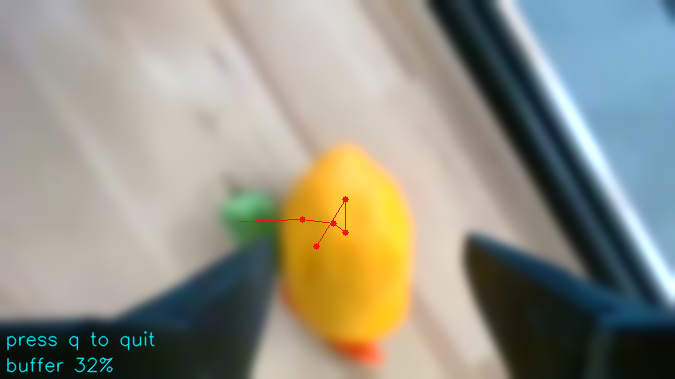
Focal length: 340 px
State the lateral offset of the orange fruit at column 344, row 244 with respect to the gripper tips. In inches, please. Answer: Left: 0.4 inches
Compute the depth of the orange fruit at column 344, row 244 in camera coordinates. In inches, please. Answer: Roughly 4.7 inches
